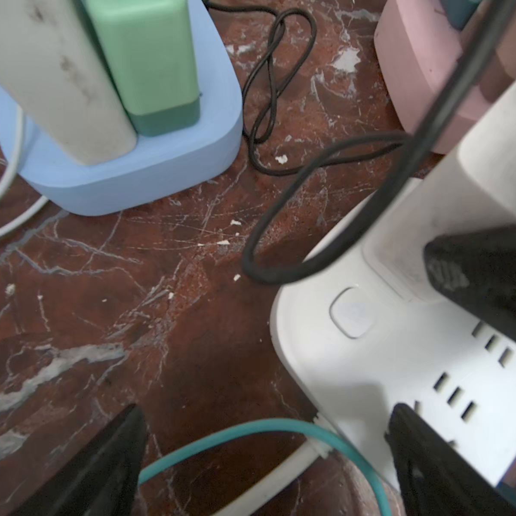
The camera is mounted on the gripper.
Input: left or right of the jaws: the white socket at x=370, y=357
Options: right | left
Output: right
